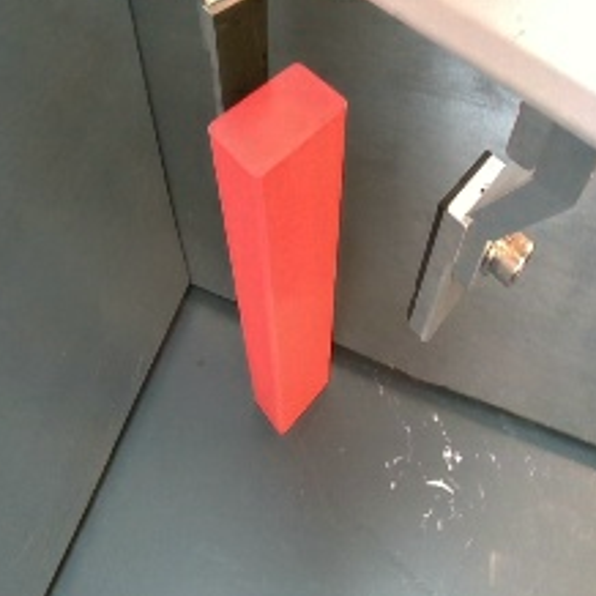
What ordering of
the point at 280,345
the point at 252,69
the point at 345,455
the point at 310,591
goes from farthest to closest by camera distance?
the point at 345,455 → the point at 310,591 → the point at 280,345 → the point at 252,69

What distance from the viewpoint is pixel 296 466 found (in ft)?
0.793

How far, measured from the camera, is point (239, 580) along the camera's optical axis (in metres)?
0.216

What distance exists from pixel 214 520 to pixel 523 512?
16.5cm

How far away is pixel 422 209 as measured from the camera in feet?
0.797

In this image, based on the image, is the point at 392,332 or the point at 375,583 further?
the point at 392,332

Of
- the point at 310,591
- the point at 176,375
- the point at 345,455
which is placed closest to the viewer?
the point at 310,591

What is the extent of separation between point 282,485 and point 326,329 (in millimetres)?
71

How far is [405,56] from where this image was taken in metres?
0.237

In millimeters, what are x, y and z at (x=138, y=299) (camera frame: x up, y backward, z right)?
(-1, -258, -96)

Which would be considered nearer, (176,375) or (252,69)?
(252,69)

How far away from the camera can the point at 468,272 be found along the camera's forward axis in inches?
4.47

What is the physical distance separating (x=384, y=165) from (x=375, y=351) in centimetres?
8.2

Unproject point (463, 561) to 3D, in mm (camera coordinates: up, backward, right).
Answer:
(-101, -219, 85)

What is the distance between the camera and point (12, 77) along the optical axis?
22.3 cm

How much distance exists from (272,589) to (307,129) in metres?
0.170

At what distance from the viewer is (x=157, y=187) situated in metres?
0.276

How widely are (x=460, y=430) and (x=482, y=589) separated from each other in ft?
0.205

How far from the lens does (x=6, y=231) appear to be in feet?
0.698

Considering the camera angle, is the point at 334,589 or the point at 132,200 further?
the point at 132,200

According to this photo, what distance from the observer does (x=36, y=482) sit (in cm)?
21.0

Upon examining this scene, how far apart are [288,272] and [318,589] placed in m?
0.128

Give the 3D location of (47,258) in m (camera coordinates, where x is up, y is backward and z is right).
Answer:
(0.016, -0.225, -0.132)
